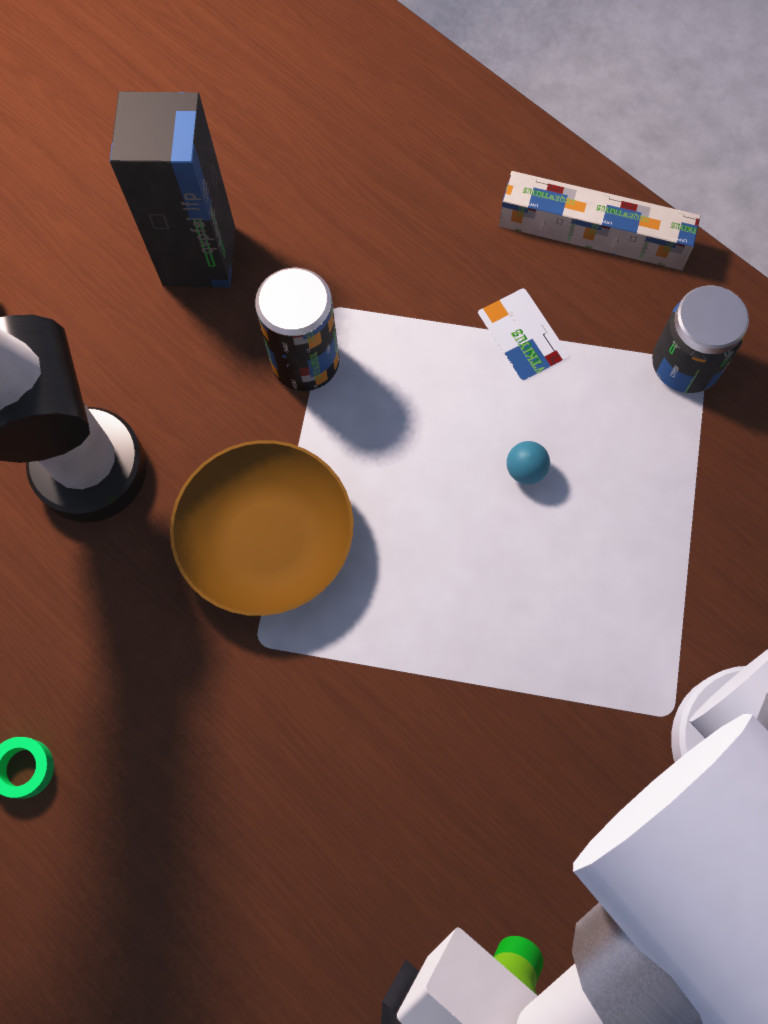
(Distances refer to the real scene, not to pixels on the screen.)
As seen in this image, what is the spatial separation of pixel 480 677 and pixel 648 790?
459 mm

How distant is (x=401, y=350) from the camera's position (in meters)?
1.02

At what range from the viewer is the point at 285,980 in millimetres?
845

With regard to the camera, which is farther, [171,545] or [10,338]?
[171,545]

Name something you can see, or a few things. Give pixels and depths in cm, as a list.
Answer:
- box [598,220]: 100.7 cm
- ball [528,462]: 93.7 cm

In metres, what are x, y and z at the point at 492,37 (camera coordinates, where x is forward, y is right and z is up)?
(2.296, 0.238, 1.042)

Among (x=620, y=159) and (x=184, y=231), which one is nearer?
(x=184, y=231)

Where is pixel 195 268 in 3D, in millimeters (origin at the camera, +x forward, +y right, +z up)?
(1008, -182, 235)

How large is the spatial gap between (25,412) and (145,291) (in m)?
0.32

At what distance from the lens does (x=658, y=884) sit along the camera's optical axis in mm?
383

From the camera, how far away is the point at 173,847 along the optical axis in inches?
34.56

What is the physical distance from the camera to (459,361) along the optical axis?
39.81 inches

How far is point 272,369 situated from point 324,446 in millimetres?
92

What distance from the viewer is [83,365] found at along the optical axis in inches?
40.06

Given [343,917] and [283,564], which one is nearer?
[343,917]

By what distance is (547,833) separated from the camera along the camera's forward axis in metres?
0.88

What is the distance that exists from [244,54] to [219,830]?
80.2cm

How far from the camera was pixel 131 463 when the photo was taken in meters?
0.95
